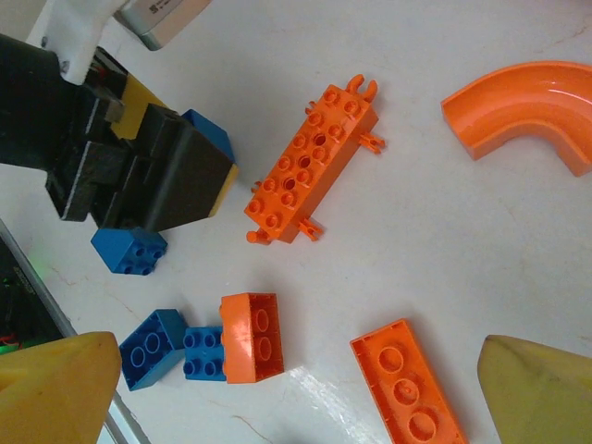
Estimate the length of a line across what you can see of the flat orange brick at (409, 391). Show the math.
Real span: about 3.2 cm
Edges: (378, 407), (437, 378)
Span in pixels = sqrt((437 - 378)^2 + (407 - 378)^2) = 66 px
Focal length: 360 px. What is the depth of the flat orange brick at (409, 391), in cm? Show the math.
Distance = focal length * real span / span in pixels = 360 * 3.2 / 66 = 17.5 cm
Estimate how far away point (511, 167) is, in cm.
18.3
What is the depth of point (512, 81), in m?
0.176
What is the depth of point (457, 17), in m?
0.211
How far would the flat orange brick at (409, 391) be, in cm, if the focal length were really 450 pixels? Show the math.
Distance = focal length * real span / span in pixels = 450 * 3.2 / 66 = 21.8 cm
